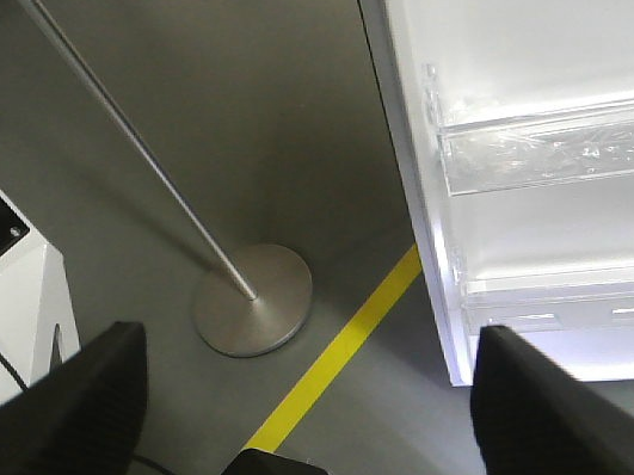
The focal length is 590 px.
Of pixel (356, 361) and pixel (301, 191), the one nearer the lens is pixel (356, 361).
The camera is separated from pixel (99, 197) by 1.77 meters.
Pixel (220, 57) has a depth from the camera of 2.01 meters.
In this image, the depth of pixel (491, 467) is roughly 0.11 meters.
In camera coordinates, pixel (519, 439) has a depth of 0.10 meters.
Between pixel (204, 419) and pixel (301, 191), the distance is 0.60 meters.
